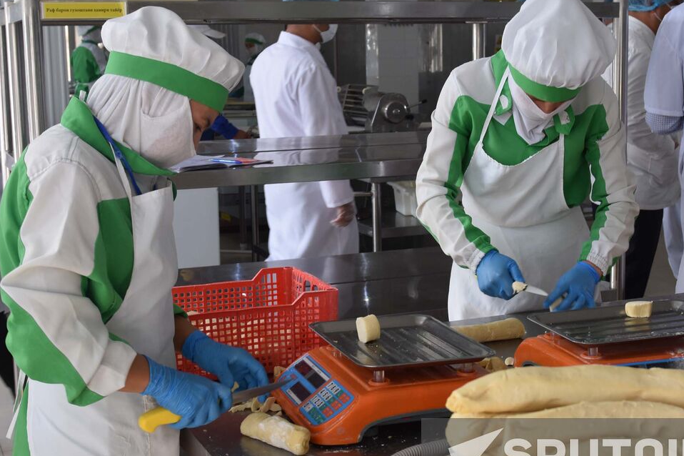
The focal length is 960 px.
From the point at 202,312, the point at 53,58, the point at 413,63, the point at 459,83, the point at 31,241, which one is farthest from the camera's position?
the point at 413,63

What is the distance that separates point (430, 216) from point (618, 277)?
1048 mm

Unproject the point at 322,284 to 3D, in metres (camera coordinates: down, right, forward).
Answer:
(0.12, -0.04, 2.05)

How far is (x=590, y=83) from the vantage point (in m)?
2.48

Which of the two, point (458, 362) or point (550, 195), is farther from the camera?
point (550, 195)

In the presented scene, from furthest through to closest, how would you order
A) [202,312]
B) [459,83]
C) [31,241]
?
[459,83] → [202,312] → [31,241]

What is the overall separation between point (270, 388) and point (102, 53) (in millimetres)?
6386

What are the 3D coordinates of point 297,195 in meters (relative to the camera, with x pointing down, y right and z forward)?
(-0.15, -0.21, 4.54)

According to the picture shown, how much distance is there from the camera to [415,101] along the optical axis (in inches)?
311

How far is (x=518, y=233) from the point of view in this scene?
8.38 feet

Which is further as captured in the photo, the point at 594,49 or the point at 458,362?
the point at 594,49

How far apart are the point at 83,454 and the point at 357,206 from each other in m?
4.88

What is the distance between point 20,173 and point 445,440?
0.82 m

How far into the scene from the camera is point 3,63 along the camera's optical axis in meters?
3.49

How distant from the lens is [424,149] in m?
4.37

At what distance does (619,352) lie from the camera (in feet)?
5.67

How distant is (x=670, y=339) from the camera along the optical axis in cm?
177

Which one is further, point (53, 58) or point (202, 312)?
point (53, 58)

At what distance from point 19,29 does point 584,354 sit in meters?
2.17

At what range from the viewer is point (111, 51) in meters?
1.71

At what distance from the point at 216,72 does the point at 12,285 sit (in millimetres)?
490

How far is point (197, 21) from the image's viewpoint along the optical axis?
2.80 metres

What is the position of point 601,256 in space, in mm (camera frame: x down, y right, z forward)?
(71, 634, 2319)
